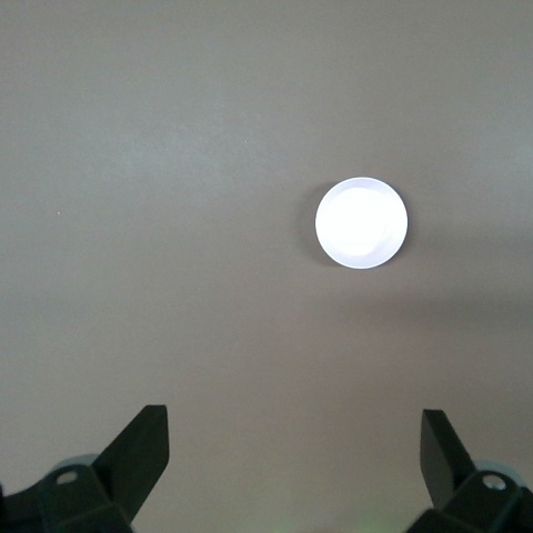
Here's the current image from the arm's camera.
Looking at the pink bowl, how wide is it (mm)?
Answer: 125
Could you estimate how far the pink bowl is from the camera (mm)?
Answer: 599
